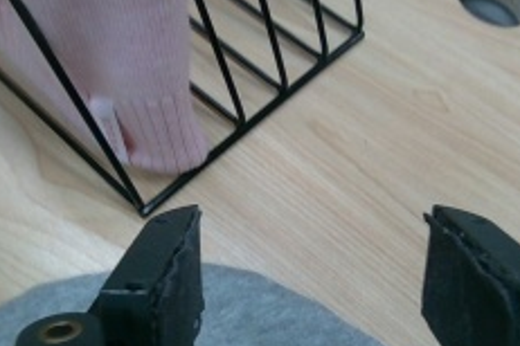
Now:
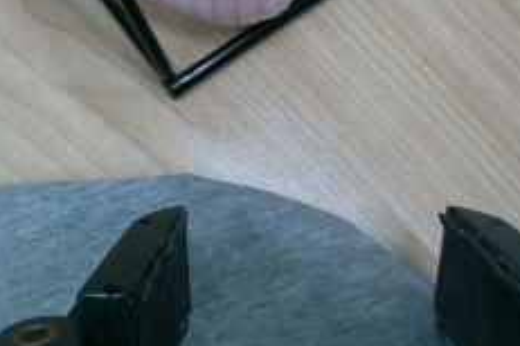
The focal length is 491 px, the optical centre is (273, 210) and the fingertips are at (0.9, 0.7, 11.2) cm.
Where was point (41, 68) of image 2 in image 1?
[57, 211]
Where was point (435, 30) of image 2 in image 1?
[291, 160]
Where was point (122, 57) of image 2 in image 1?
[107, 197]
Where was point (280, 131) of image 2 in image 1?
[211, 229]
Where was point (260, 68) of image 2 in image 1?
[193, 195]
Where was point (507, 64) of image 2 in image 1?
[334, 174]
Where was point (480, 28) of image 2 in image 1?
[316, 156]
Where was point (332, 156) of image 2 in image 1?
[244, 239]
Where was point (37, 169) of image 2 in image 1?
[64, 273]
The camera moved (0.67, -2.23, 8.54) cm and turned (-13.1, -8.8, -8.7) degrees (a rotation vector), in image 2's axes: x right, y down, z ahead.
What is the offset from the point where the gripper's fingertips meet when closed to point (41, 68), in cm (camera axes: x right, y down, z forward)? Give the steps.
Match in image 1: (57, 211)
Lens distortion: small
Corrected for the turn = (57, 211) rotated by (13.1, 8.8, 8.7) degrees = (147, 73)
Shift in x = 147 - 41 = 106 px
Pixels from centre = 147 - 273 = -126 px
Depth = (focal length × move right - pixels from centre × move ahead) / shift = (491 × 0.67 - (-126) × 8.54) / 106 = (328.97 - (-1076.04)) / 106 = 1405.01 / 106 = 13.3 cm
Right of the camera = (x - centre x) × depth / focal length = (41 - 273) × 13.3 / 491 = -6.3 cm
Down from the camera = (y - centre y) × depth / focal length = (68 - 210) × 13.3 / 491 = -3.8 cm
From the fingertips = (right, down, depth) - fingertips = (-6.3, -3.8, 13.3) - (0.9, 0.7, 11.2) = (-7.2, -4.5, 2.1) cm
Between the fingers? no
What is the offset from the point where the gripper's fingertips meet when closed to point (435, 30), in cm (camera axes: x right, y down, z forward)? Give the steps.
Match in image 1: (291, 160)
Lens distortion: small
Corrected for the turn = (291, 160) rotated by (13.1, 8.8, 8.7) degrees = (387, 49)
Shift in x = 387 - 435 = -48 px
Pixels from centre = 387 - 273 = 114 px
Depth = (focal length × move right - pixels from centre × move ahead) / shift = (491 × 0.67 - 114 × 8.54) / (-48) = (328.97 - 973.56) / (-48) = -644.59 / (-48) = 13.4 cm
Right of the camera = (x - centre x) × depth / focal length = (435 - 273) × 13.4 / 491 = 4.4 cm
Down from the camera = (y - centre y) × depth / focal length = (30 - 210) × 13.4 / 491 = -4.9 cm
From the fingertips = (right, down, depth) - fingertips = (4.4, -4.9, 13.4) - (0.9, 0.7, 11.2) = (3.5, -5.6, 2.2) cm
Between the fingers? no
